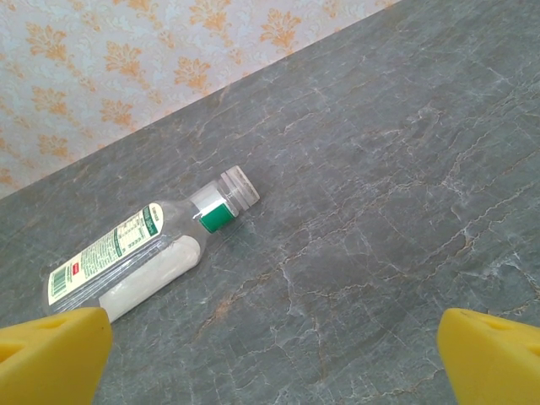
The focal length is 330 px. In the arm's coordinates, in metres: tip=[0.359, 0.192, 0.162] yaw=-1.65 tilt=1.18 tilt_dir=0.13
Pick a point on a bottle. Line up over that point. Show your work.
Bottle: at (154, 246)
Spot straight below the gripper: (382, 394)
Error right in the image: about -0.153 m
Error up in the image: about 0.108 m
Image right, in the arm's axes = (cos(yaw), sin(yaw)) = (cos(-1.65), sin(-1.65)) = (-0.079, -0.997)
Image up, in the arm's axes = (-sin(yaw), cos(yaw)) = (0.997, -0.079)
Move = error right * image right + error up * image up = -0.153 * (-0.079, -0.997) + 0.108 * (0.997, -0.079) = (0.120, 0.144) m
Target = tip + move = (0.359, 0.192) + (0.120, 0.144) = (0.479, 0.336) m
Distance to move = sqrt(0.120^2 + 0.144^2) = 0.187 m
Lined up to begin with (within 0.02 m)? 0.187 >= 0.02, so no
